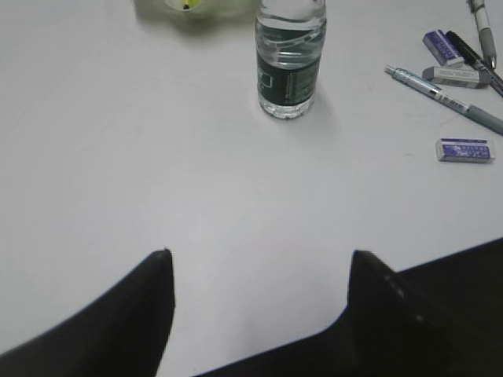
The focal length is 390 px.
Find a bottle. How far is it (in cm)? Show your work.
Location: (290, 67)
Endpoints: (256, 59), (320, 59)
Apparent size = 320 - 256 = 64 px
True size ≈ 5.5 cm
Depth = focal length * true size / apparent size = 390 * 5.5 / 64 = 33.5 cm
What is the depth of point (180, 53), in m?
0.447
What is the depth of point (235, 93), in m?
0.419
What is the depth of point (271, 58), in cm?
32.7
